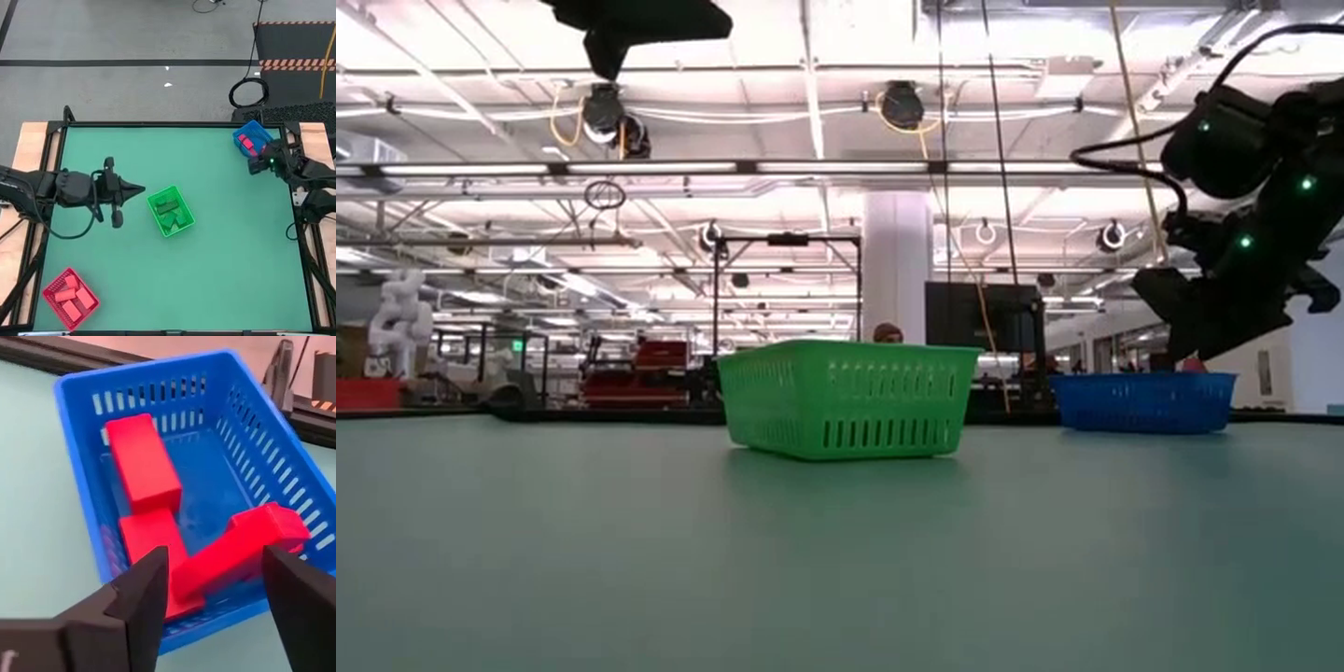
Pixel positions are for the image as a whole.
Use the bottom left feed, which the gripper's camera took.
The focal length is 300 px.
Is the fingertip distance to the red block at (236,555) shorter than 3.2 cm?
yes

